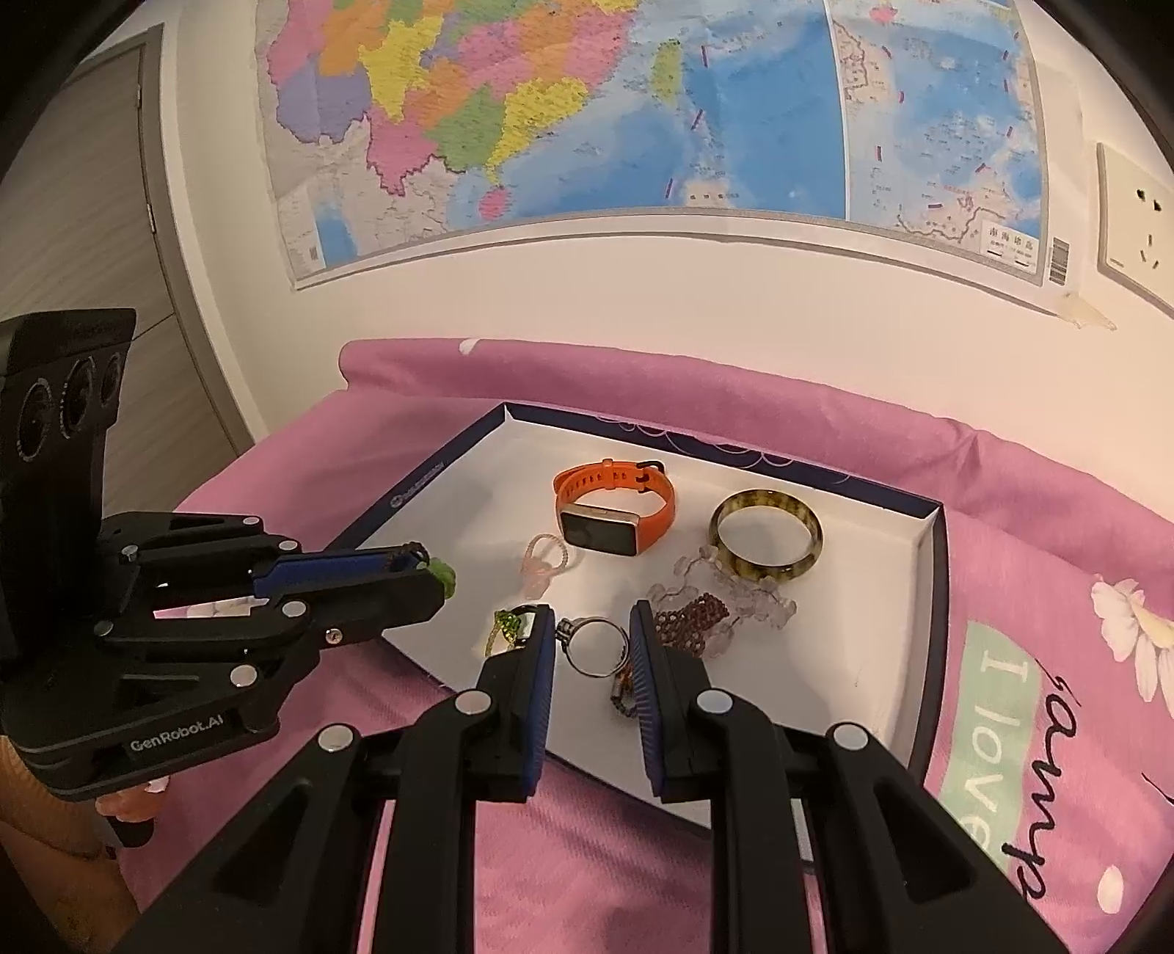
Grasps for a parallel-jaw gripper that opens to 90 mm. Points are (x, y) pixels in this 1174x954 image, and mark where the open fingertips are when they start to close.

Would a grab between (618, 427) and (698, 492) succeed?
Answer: No

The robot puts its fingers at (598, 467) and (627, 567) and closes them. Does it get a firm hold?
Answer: Yes

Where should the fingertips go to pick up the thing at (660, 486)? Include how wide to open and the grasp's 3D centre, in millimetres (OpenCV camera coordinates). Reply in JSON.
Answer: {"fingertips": [[541, 520], [692, 499]], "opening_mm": 85, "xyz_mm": [15, 1, 249]}

